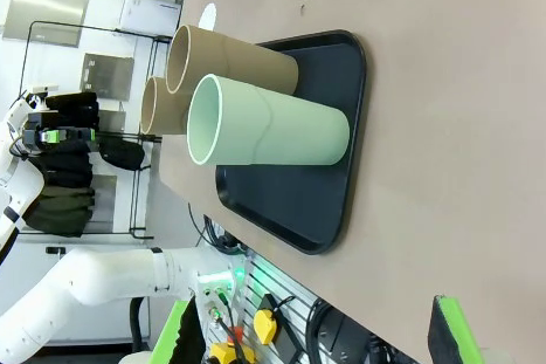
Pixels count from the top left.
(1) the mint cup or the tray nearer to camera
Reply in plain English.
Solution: I'd say the mint cup.
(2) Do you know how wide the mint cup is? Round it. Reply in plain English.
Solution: Somewhere near 7 cm.
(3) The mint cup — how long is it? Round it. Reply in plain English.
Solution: Looks like 17 cm.
